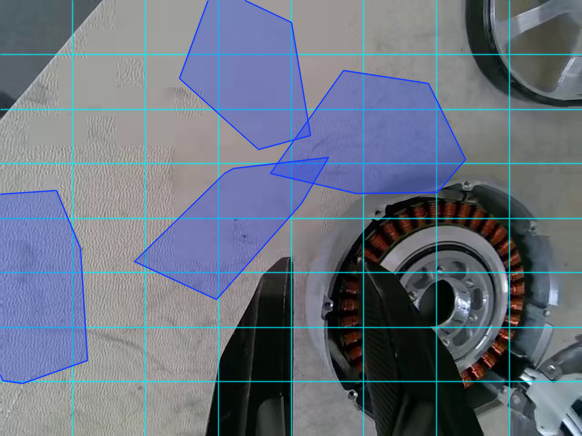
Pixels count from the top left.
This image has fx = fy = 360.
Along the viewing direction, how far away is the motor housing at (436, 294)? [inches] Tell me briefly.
Close to 5.3 inches.
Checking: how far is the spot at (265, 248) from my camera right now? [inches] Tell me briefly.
5.4 inches from the camera.
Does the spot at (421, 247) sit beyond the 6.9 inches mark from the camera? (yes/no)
No.
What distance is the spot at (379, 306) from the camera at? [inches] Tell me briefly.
Looks like 3.1 inches.
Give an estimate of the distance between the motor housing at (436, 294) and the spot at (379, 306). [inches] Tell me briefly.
About 2.6 inches apart.
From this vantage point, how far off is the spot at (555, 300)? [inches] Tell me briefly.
5.2 inches.
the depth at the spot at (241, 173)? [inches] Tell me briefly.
I'd estimate 5.2 inches.
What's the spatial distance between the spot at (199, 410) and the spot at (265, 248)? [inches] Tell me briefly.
Around 2.7 inches, point to point.
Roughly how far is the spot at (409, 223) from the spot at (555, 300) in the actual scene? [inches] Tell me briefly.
Best guess: 2.5 inches.
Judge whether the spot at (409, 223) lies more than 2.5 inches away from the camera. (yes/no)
Yes.
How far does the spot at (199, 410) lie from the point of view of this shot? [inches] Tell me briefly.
The camera is 5.5 inches from the spot at (199, 410).
